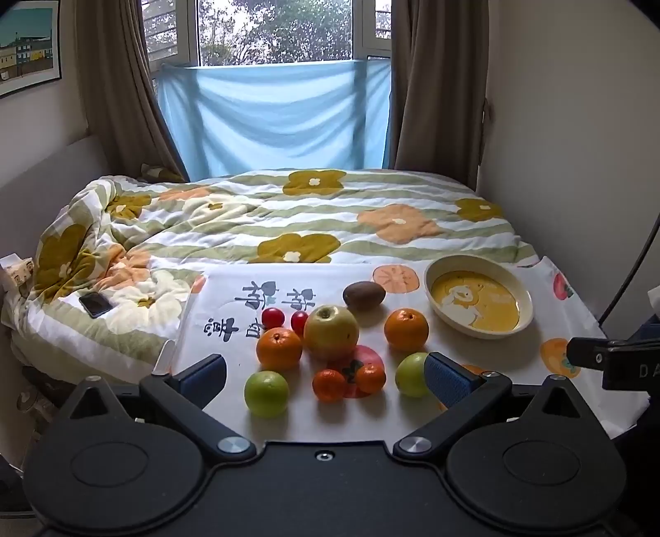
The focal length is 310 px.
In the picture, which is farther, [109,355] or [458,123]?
[458,123]

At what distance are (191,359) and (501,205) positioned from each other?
4.968 feet

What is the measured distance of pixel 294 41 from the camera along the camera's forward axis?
4.115 ft

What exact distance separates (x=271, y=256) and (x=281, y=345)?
594mm

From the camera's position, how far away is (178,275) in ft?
2.869

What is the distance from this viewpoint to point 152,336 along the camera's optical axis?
0.662 m

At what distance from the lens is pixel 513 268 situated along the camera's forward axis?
566 mm

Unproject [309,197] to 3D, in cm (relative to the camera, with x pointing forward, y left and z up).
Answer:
(123.8, 6.3, 37.0)

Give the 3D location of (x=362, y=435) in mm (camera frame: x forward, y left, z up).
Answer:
(320, -43, -169)

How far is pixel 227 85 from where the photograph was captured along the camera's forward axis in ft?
4.491

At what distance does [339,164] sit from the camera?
1716 mm

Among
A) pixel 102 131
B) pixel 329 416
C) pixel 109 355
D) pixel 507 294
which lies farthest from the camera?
pixel 102 131

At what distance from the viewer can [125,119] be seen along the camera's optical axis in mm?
1300

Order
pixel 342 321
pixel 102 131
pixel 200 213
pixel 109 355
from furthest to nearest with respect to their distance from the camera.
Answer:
pixel 102 131, pixel 200 213, pixel 109 355, pixel 342 321

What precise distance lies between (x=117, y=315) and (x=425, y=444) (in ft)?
2.885

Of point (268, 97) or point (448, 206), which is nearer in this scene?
point (448, 206)

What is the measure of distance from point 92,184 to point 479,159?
1.868m

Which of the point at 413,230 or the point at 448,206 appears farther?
the point at 448,206

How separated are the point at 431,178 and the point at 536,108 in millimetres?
654

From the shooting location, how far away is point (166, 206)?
1.147m

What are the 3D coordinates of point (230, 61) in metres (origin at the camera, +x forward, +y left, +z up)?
(1.291, 0.513, 1.226)

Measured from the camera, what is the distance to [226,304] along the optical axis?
48.9 cm

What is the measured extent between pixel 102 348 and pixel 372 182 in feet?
3.986
